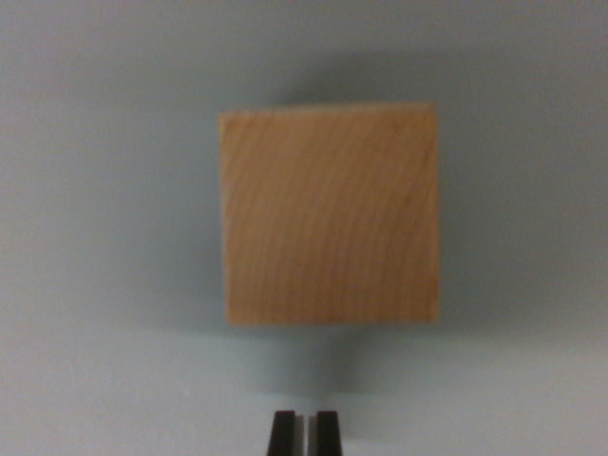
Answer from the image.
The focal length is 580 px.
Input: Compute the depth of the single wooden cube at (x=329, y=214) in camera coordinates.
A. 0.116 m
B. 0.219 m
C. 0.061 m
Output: A
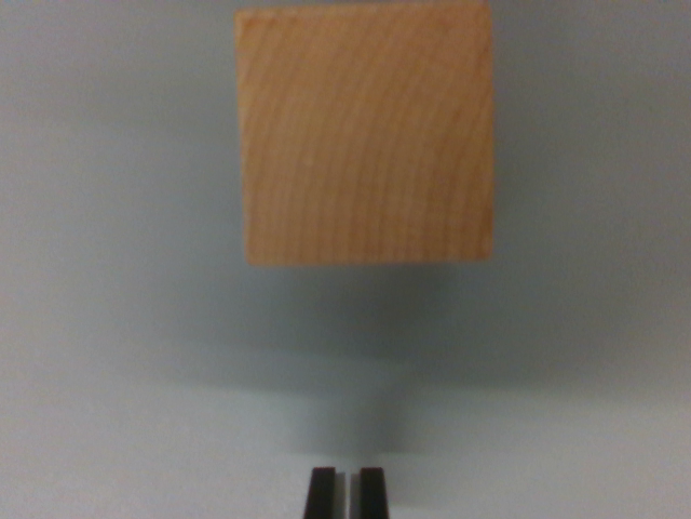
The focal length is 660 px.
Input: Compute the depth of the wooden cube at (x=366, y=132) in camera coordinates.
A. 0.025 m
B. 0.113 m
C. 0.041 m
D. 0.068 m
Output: B
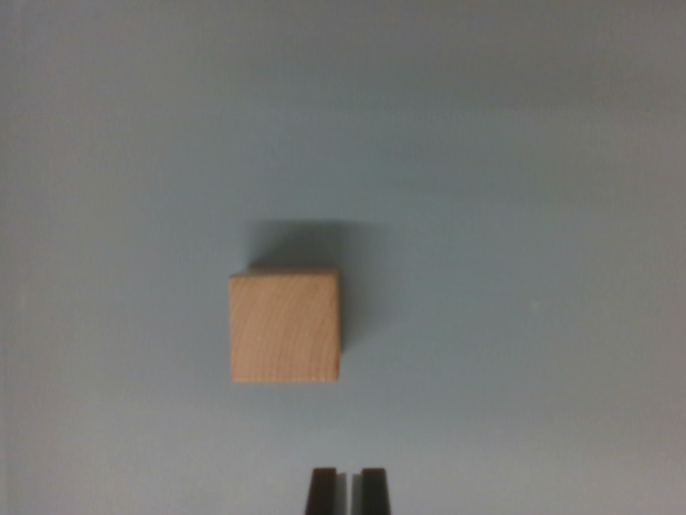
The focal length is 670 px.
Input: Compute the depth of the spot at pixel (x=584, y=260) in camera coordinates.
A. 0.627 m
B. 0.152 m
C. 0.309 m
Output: C
